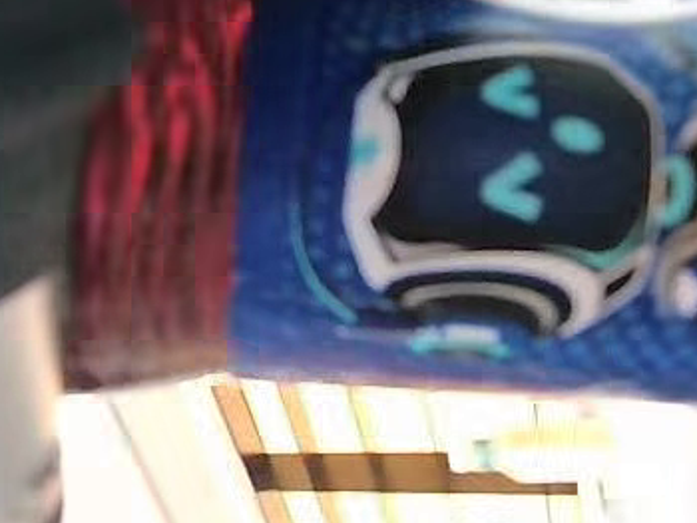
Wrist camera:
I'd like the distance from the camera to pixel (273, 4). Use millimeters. 84 millimeters.
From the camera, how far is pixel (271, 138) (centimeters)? 8.0 centimeters.
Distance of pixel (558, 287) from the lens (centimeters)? 8.1 centimeters.
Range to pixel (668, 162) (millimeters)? 83 millimeters.
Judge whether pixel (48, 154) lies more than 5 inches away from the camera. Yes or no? No.
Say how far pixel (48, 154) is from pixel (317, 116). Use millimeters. 35 millimeters.
